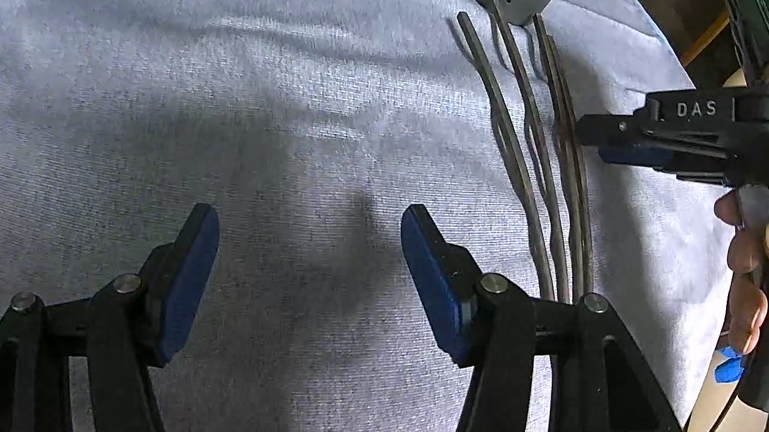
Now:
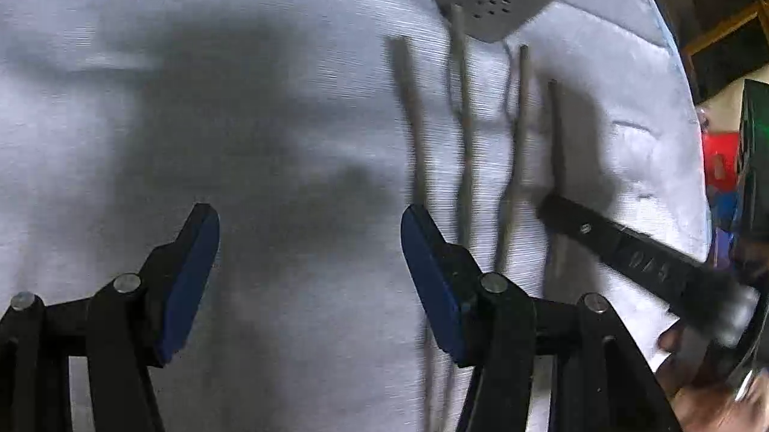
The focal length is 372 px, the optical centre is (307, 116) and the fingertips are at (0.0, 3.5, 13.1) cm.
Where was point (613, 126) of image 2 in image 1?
[626, 91]
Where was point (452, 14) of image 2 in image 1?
[490, 2]
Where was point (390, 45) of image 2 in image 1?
[452, 21]
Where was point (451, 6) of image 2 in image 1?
out of view
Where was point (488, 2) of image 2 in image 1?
out of view
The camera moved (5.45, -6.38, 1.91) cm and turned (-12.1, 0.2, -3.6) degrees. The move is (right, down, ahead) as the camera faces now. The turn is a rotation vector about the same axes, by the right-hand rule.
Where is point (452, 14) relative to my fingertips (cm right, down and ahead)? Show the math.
In image 1: (490, 2)
Lens distortion: too large to triangulate
Estimated depth ≈ 20.1 cm
Right of the camera ≈ 8.5 cm
Down from the camera ≈ -6.0 cm
From the fingertips = (right, down, depth) - fingertips = (8.5, -6.0, 20.1) - (0.0, 3.5, 13.1) = (8.5, -9.5, 7.0) cm
Between the fingers? no
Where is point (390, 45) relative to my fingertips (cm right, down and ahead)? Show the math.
In image 1: (452, 21)
Lens distortion: small
Corrected for the turn = (452, 21) rotated by (12.1, -0.2, 3.6) degrees = (471, -58)
Shift in y = -58 - 45 = -103 px
Pixels from centre = -58 - 116 = -174 px
Depth = (focal length × move down - pixels from centre × move ahead) / shift = (372 × (-6.38) - (-174) × 1.91) / (-103) = (-2373.36 - (-332.34)) / (-103) = -2041.02 / (-103) = 19.8 cm
Right of the camera ≈ 4.6 cm
Down from the camera ≈ -3.9 cm
From the fingertips = (right, down, depth) - fingertips = (4.6, -3.9, 19.8) - (0.0, 3.5, 13.1) = (4.6, -7.4, 6.7) cm
Between the fingers? no
